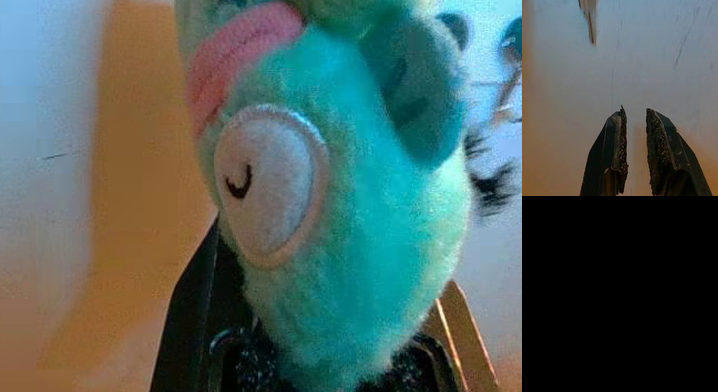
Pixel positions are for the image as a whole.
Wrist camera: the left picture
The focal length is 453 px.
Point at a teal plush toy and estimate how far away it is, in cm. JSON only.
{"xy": [339, 182], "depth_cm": 5.7}
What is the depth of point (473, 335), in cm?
6.5
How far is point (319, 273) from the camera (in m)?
0.06
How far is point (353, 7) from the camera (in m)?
0.06
